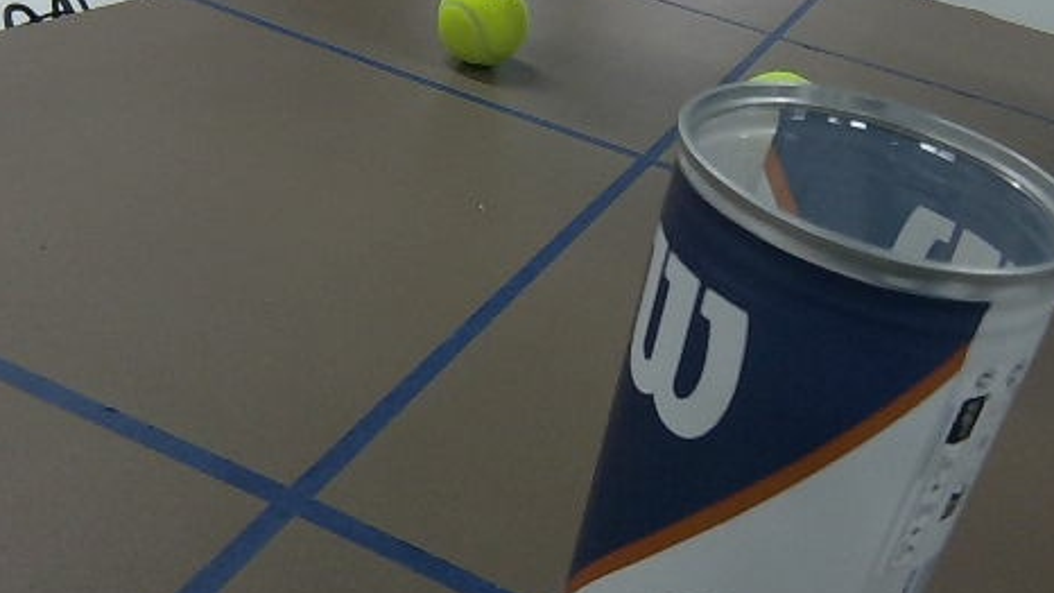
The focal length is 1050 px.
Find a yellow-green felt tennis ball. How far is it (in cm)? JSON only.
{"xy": [485, 10], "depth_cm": 76.6}
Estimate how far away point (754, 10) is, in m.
1.125
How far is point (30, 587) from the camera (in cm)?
32.1
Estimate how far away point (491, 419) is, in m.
0.437
